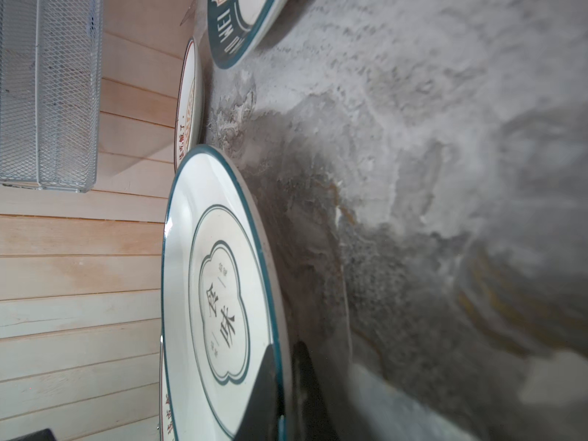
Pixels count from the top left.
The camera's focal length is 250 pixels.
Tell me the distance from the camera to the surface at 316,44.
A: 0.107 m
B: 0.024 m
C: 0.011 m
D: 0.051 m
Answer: A
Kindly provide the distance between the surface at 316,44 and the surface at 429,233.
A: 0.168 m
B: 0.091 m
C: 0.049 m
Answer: B
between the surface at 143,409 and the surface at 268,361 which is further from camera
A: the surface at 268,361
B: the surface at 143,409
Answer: B
